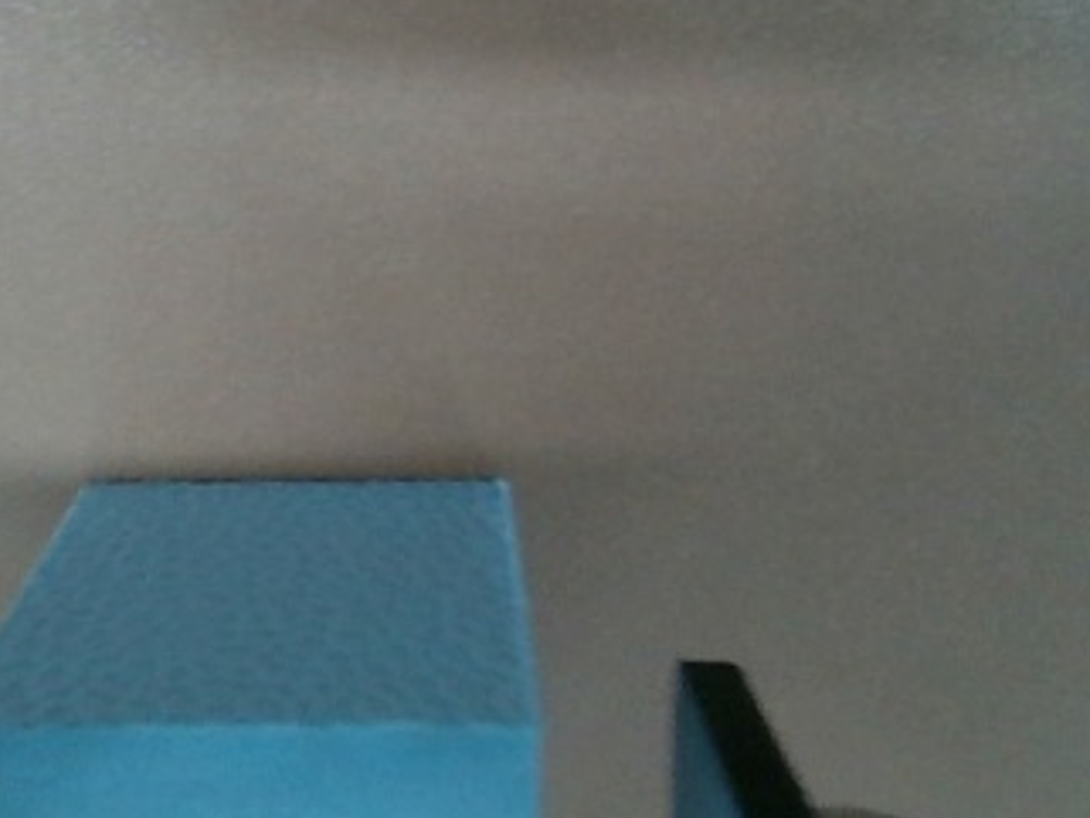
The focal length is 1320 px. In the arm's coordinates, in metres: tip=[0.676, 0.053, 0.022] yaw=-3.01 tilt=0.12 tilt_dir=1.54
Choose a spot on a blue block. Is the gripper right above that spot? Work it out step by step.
Blue block: pixel (242, 731)
Where the gripper would land: (332, 749)
Offset right in the picture ≈ -0.005 m
Offset up in the picture ≈ 0.022 m
Picture right, in the arm's axes = (cos(yaw), sin(yaw)) = (cos(-3.01), sin(-3.01)) = (-0.991, -0.131)
Picture up, in the arm's axes = (-sin(yaw), cos(yaw)) = (0.131, -0.991)
Move = offset right * picture right + offset up * picture up = -0.005 * (-0.991, -0.131) + 0.022 * (0.131, -0.991) = (0.008, -0.021) m
Goal = tip + move = (0.676, 0.053) + (0.008, -0.021) = (0.684, 0.032) m
Length of the move = sqrt(0.008^2 + (-0.021)^2) = 0.022 m
Lined up (within 0.02 m)? 0.022 >= 0.02, so no
